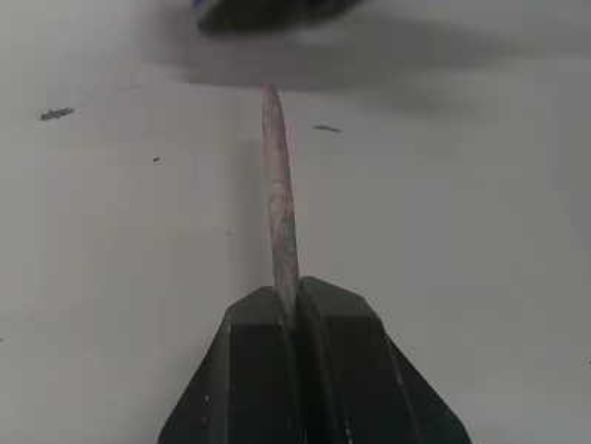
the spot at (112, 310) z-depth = 10.6 centimetres
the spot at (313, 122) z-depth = 13.7 centimetres
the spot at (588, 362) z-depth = 11.0 centimetres
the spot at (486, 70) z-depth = 15.6 centimetres
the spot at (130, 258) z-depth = 11.3 centimetres
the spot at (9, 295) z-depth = 10.6 centimetres
